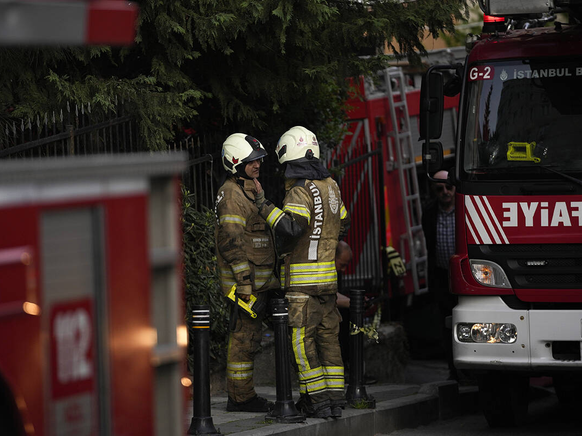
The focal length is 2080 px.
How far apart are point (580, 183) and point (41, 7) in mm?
9302

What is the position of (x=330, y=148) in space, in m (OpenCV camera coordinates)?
(0.43, -0.75, 22.33)

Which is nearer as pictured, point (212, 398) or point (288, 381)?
point (288, 381)

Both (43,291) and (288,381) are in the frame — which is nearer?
(43,291)

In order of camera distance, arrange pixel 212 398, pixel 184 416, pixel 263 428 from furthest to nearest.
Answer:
1. pixel 212 398
2. pixel 263 428
3. pixel 184 416

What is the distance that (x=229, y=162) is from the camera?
15.6 m

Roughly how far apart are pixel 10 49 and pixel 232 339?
9.94ft

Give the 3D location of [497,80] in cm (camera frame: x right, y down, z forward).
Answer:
(153, -102, 1548)

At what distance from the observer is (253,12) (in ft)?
56.6

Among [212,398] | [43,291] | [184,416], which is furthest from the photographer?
[212,398]

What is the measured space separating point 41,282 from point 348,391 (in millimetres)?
10637

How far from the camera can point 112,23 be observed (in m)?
6.20

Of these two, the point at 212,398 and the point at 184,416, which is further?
the point at 212,398

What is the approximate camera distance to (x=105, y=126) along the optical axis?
1673 centimetres

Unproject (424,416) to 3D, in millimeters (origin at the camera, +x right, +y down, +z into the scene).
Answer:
(1131, 1690, 17724)

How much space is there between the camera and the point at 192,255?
60.5ft

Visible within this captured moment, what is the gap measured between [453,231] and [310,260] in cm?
658

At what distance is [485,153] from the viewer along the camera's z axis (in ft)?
50.3

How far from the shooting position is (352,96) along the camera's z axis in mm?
24191

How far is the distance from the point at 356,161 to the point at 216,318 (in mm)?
4810

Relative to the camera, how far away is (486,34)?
663 inches

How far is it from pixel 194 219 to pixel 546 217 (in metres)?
4.60

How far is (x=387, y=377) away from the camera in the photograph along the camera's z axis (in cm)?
2221
